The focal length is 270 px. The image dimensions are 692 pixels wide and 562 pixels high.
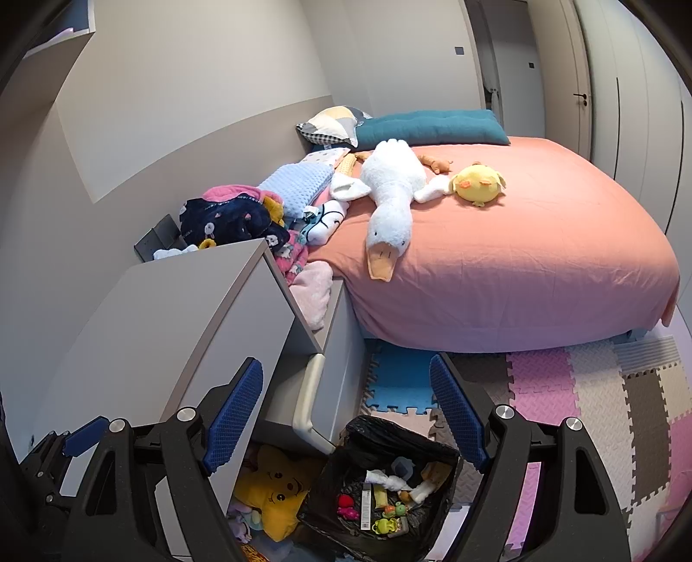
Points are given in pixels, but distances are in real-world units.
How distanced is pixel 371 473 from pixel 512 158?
1663 millimetres

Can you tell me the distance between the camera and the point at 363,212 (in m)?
0.981

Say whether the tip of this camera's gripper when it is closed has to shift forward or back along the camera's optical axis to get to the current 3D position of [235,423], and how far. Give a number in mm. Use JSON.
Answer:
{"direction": "back", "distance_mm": 48}

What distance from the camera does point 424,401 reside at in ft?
2.889

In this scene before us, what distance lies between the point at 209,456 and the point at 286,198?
907 mm

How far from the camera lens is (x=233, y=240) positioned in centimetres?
61.6

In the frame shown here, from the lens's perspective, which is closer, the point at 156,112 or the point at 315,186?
the point at 156,112

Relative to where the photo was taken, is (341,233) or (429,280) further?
(341,233)

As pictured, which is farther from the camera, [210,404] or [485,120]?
[485,120]

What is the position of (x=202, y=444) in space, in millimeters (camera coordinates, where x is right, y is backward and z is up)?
(-44, -63, -47)

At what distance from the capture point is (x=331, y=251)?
83.2 centimetres

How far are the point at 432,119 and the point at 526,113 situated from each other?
2491 millimetres

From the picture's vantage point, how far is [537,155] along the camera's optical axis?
116.3cm

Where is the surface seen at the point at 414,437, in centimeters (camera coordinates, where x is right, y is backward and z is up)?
(18.0, -60.3, -38.4)

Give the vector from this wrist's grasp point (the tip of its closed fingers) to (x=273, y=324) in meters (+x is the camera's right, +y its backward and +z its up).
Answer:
(-0.127, -0.313, -0.021)

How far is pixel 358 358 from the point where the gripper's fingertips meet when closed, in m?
0.824

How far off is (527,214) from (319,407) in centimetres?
91.6

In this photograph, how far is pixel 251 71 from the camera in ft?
3.338

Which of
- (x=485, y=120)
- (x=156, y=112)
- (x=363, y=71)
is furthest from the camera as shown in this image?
(x=363, y=71)

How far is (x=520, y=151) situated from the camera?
1.254 m

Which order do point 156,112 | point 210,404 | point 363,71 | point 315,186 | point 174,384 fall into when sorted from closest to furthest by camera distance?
1. point 210,404
2. point 174,384
3. point 156,112
4. point 315,186
5. point 363,71

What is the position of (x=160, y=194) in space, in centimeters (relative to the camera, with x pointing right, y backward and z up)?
(-58.6, -64.8, 30.3)

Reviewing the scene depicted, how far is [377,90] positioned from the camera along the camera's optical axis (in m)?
2.119

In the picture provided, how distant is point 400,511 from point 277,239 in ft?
2.871

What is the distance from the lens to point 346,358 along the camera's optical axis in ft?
2.650

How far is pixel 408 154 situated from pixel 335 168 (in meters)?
0.476

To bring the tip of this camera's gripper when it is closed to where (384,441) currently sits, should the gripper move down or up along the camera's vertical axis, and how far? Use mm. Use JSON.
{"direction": "down", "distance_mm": 389}
